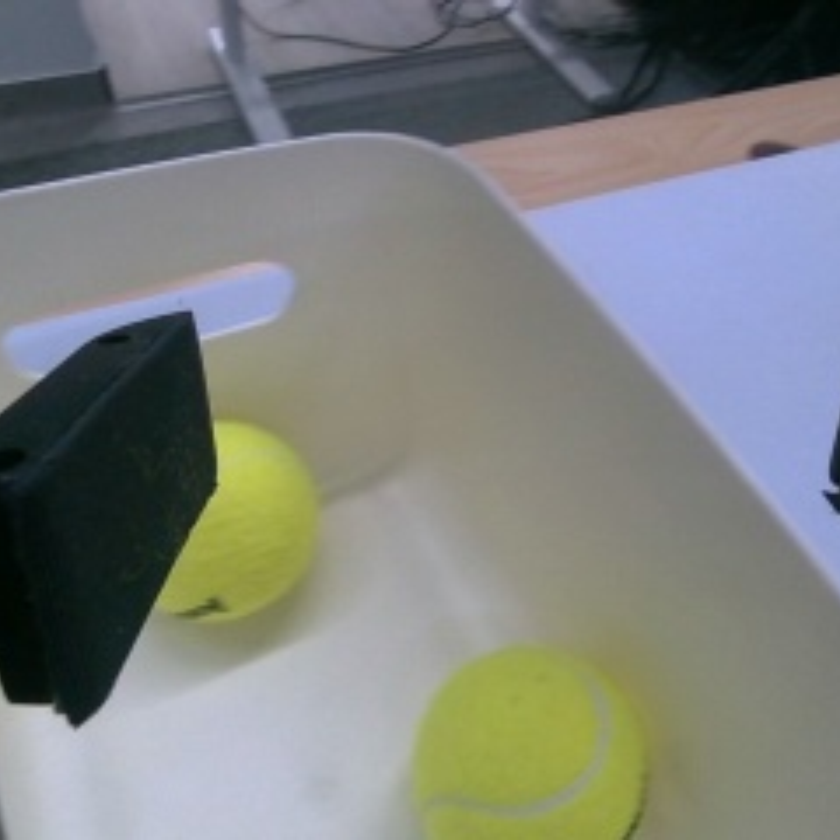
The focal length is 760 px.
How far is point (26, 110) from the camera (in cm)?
153.9
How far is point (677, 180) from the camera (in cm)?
47.6
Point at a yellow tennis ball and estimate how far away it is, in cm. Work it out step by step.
Location: (530, 750)
Opposite edges: (418, 743), (642, 743)
Size in pixels = 642 − 418 = 224 px
Actual size ≈ 6.1 cm
Distance = focal length × actual size / size in pixels = 760 × 6.1 / 224 = 20.7 cm
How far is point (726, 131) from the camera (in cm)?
56.1
